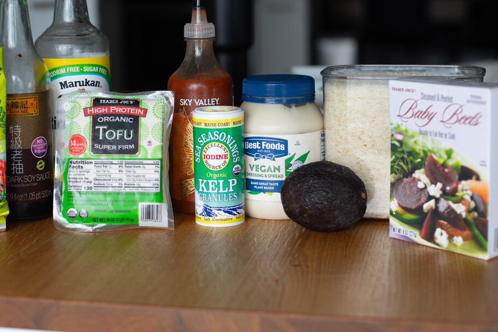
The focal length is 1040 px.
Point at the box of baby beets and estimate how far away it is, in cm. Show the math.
Pixel: (453, 166)
Endpoints: (444, 81), (461, 253)
Span in the image = √((461 − 444)² + (253 − 81)²) = 173 px
Actual span ≈ 15.3 cm
Distance = focal length × actual span ÷ span in the image = 1040 × 15.3 ÷ 173 = 92.0 cm
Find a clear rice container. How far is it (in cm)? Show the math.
Pixel: (372, 119)
Endpoints: (348, 167), (398, 65)
Span in the image = √((398 − 348)² + (167 − 65)²) = 114 px
Actual span ≈ 11.0 cm
Distance = focal length × actual span ÷ span in the image = 1040 × 11.0 ÷ 114 = 100.4 cm
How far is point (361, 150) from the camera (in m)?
1.01
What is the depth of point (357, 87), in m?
1.00
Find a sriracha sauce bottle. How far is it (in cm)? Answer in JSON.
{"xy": [191, 97], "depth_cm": 103.4}
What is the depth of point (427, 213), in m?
0.94
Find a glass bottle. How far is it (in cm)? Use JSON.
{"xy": [25, 104], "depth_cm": 102.0}
